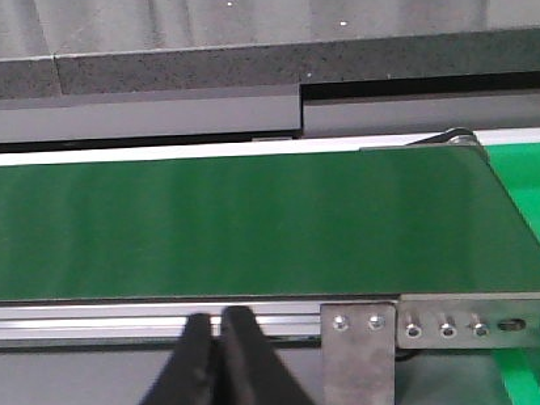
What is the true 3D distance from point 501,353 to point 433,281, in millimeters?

50 millimeters

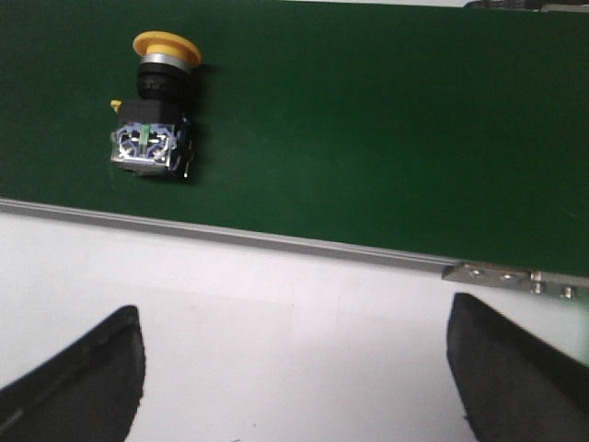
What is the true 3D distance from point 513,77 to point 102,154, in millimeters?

246 millimeters

